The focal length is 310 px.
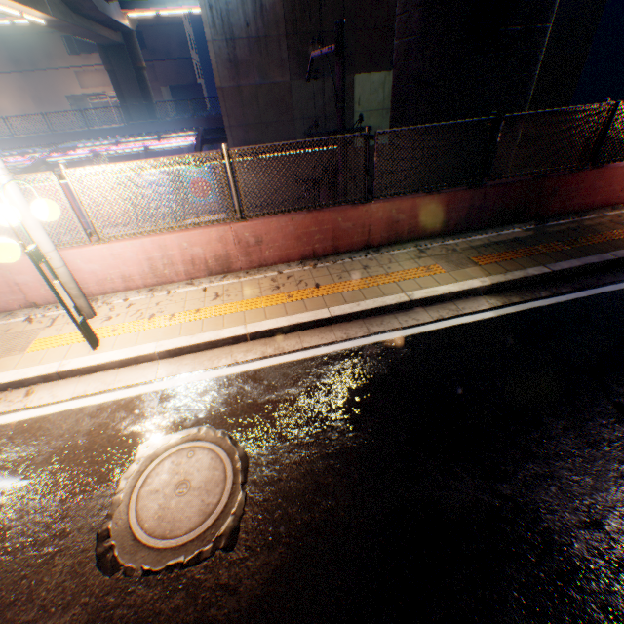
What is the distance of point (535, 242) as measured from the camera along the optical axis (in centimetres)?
654

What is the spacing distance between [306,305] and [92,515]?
12.3ft

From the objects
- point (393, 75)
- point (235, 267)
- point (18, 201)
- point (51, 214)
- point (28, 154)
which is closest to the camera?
point (51, 214)

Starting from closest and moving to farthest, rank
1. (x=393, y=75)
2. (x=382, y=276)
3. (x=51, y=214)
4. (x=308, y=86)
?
(x=51, y=214) → (x=382, y=276) → (x=393, y=75) → (x=308, y=86)

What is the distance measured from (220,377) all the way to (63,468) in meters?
1.96

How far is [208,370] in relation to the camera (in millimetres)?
4590

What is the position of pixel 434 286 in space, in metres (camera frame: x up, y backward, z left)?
(0.46, -5.53, -2.17)

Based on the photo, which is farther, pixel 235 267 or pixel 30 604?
pixel 235 267

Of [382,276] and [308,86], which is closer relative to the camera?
[382,276]

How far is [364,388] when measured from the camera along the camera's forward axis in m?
4.12

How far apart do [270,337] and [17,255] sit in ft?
10.6

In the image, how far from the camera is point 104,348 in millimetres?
4844

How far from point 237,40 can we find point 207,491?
16128 mm

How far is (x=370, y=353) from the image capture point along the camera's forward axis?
4629mm

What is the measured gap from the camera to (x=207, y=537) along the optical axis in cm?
290

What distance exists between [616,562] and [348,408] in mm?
2584

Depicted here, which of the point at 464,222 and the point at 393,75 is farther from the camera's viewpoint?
the point at 393,75

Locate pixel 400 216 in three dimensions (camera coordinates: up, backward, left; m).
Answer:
(1.98, -6.50, -1.84)

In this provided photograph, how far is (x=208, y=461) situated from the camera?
349 centimetres

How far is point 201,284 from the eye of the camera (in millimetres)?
6168

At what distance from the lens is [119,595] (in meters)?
2.62

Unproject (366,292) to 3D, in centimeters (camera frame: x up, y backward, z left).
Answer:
(36, -554, -96)

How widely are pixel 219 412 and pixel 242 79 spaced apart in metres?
14.9
